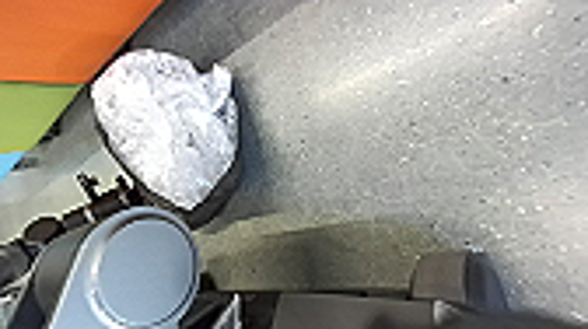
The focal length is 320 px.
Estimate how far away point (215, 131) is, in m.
0.56
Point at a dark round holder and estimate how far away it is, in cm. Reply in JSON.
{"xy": [215, 204], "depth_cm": 59.0}
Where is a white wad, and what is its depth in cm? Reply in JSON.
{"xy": [166, 131], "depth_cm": 50.8}
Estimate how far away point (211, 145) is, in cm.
55.3
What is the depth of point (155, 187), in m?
0.53
